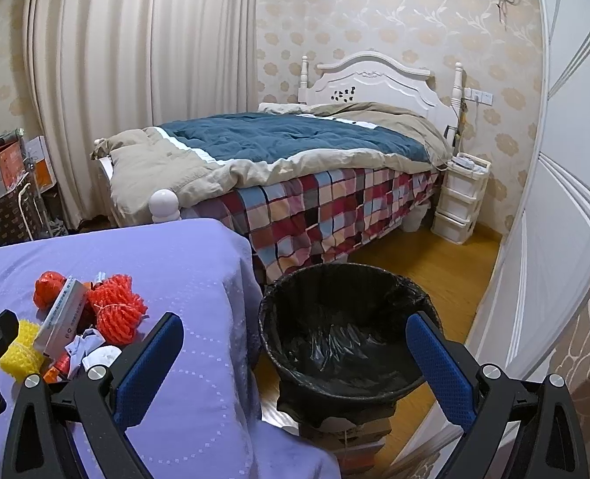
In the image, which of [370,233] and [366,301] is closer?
[366,301]

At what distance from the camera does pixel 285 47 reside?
227.9cm

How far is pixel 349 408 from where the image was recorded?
0.275 metres

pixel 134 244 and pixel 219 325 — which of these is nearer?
pixel 219 325

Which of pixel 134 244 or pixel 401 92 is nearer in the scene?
pixel 134 244

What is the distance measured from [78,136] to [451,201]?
2648 millimetres

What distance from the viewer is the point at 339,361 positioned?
430mm

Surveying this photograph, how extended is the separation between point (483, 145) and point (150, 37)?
2577 mm

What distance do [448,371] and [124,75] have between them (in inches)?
88.80

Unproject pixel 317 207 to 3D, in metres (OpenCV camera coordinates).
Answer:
(0.072, -0.101, 0.844)

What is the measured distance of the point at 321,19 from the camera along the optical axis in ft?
6.564

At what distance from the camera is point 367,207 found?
1.069 meters

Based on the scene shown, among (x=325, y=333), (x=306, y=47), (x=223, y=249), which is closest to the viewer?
(x=223, y=249)

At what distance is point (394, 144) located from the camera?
3.635 feet

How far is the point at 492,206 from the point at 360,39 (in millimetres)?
1788

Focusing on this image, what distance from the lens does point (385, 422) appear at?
17.53 inches

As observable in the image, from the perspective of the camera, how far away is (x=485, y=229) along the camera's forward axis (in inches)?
67.36

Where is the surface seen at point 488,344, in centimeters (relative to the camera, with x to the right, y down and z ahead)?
(45.6, 24.9, 48.3)

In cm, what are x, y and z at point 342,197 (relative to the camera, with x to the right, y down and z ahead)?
(16.4, -14.5, 92.2)

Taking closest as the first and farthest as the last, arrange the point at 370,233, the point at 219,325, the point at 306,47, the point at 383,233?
the point at 219,325 < the point at 370,233 < the point at 383,233 < the point at 306,47

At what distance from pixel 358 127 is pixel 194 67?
1463 millimetres

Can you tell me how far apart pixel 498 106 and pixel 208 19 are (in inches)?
94.35

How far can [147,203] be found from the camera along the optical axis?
50.9cm
